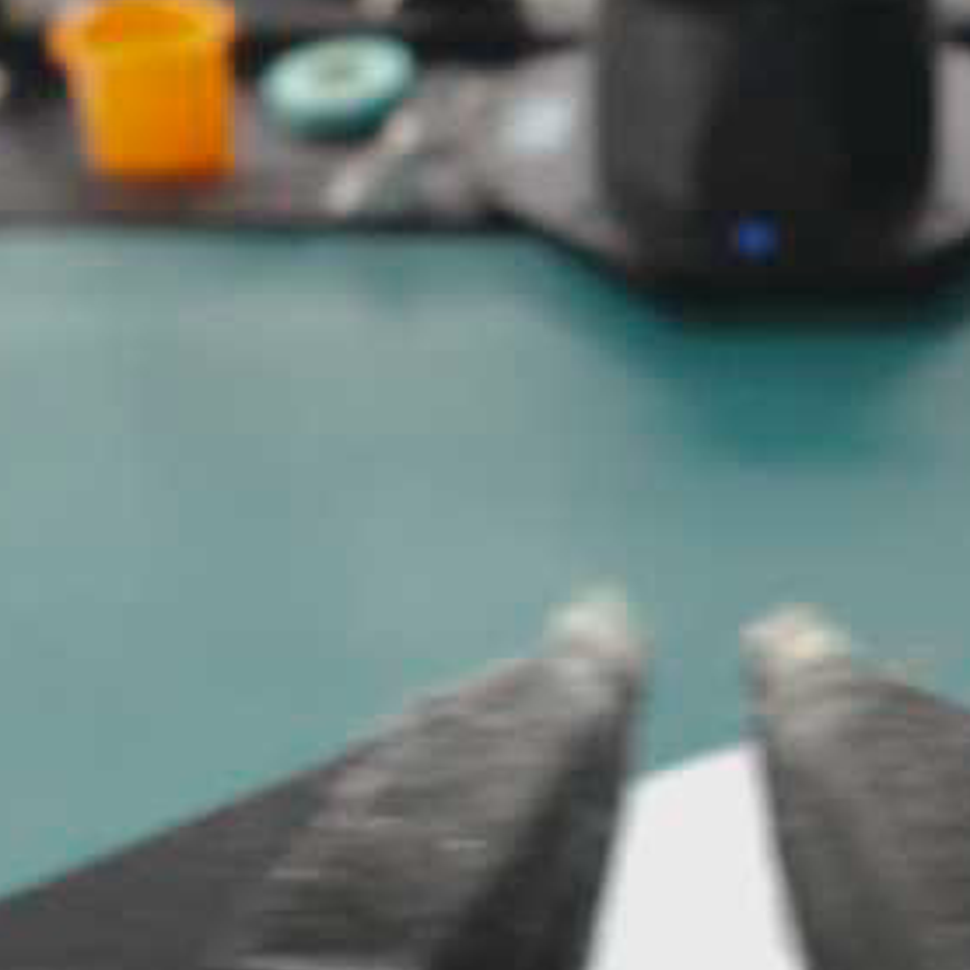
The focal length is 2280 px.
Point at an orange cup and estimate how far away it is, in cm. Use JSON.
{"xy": [145, 54], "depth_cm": 83.3}
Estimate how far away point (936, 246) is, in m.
0.782
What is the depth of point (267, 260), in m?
0.824
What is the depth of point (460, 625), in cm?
64.4
